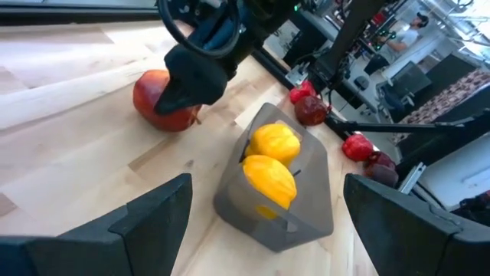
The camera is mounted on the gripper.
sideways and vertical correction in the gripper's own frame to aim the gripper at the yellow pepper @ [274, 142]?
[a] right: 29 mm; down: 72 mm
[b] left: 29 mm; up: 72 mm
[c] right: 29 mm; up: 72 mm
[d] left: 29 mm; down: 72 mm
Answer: [a] right: 29 mm; down: 72 mm
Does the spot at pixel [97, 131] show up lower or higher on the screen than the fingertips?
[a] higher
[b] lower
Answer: [a] higher
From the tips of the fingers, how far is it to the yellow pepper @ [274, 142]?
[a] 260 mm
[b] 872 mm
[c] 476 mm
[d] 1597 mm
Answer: [a] 260 mm
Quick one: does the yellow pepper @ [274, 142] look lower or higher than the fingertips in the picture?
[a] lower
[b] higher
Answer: [b] higher
